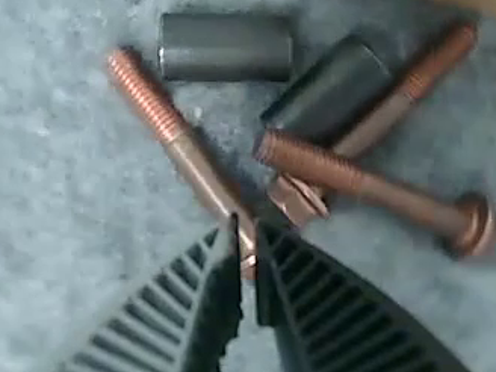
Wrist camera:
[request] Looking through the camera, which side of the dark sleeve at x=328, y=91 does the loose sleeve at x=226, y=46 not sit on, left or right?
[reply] right
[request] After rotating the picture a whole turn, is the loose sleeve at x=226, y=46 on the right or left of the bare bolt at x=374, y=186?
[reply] left
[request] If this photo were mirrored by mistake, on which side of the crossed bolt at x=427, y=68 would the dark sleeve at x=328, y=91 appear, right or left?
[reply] right
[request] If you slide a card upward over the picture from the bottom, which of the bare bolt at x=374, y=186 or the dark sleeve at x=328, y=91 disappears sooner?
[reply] the bare bolt
